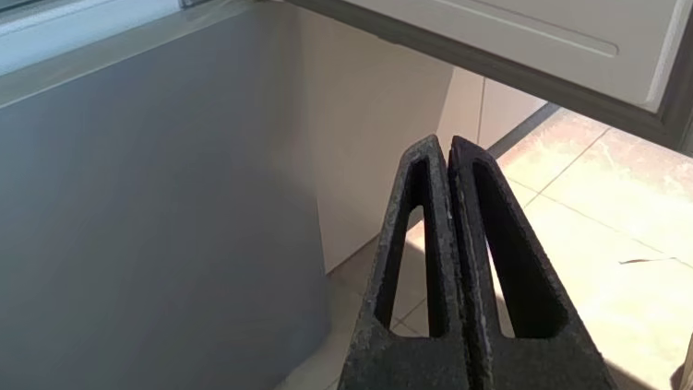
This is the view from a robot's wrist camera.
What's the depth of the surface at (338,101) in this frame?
106.5 centimeters.
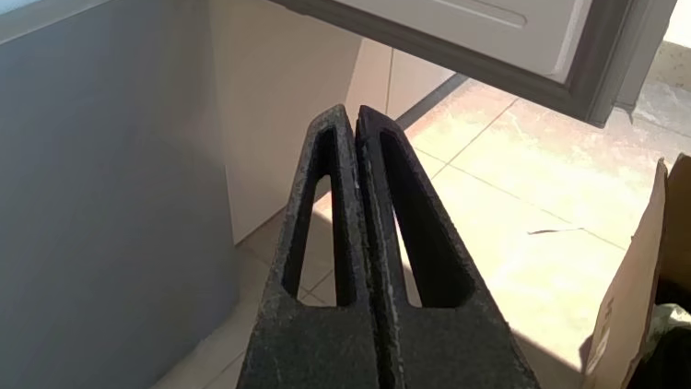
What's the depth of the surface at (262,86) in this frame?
109.9 centimeters.
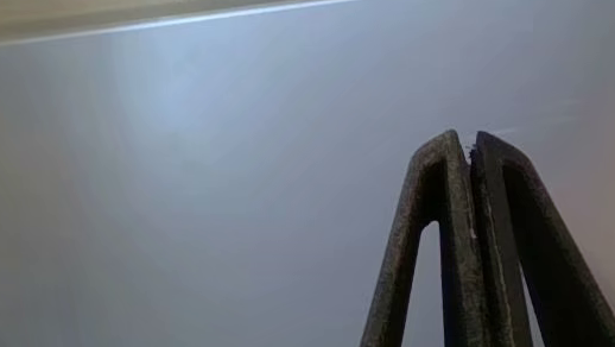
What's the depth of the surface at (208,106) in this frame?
45.2 centimeters.
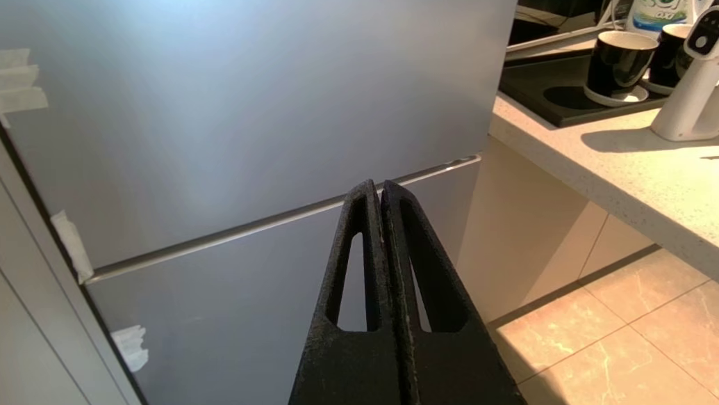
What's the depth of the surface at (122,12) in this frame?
39.1 centimeters.
